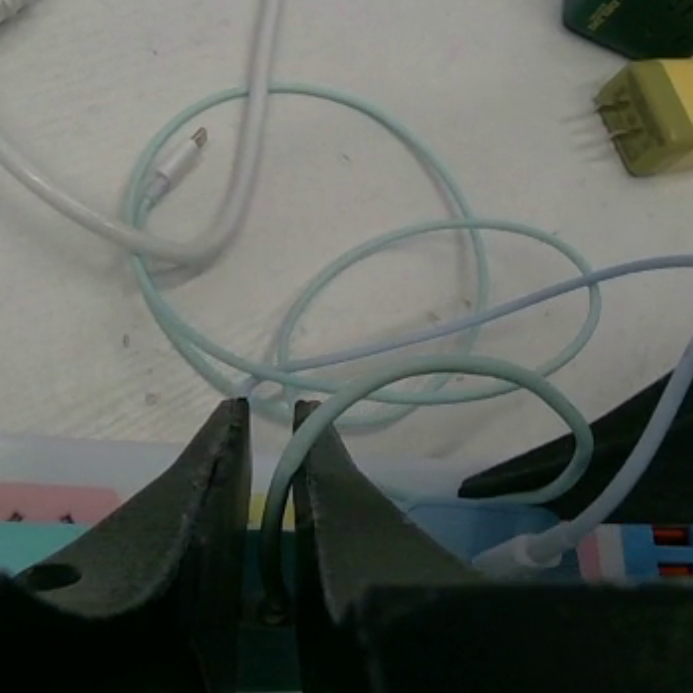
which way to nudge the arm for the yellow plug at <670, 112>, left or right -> right
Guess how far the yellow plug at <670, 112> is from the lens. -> 11.8 inches
